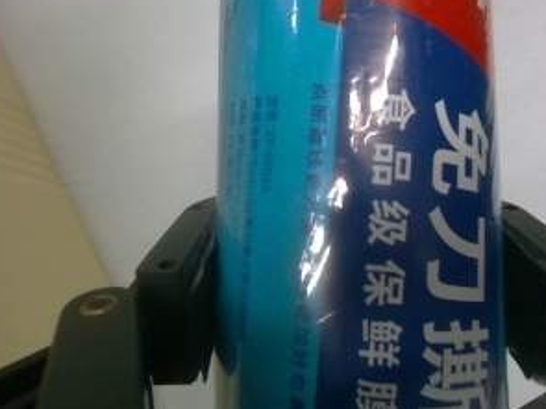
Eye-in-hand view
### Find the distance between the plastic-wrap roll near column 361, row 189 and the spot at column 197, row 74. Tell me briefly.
Somewhere around 24 centimetres.

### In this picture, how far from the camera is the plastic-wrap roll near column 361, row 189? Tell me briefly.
Depth: 6 centimetres.

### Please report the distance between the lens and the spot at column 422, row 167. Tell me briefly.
Close to 6 centimetres.

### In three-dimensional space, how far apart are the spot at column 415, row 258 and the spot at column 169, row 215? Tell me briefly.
Just about 23 centimetres.

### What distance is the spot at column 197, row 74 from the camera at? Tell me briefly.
Close to 28 centimetres.

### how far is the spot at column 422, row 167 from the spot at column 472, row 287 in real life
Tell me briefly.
Somewhere around 2 centimetres.

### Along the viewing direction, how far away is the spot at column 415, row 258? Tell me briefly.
It's roughly 6 centimetres from the lens.

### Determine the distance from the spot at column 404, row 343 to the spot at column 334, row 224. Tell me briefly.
2 centimetres or so.

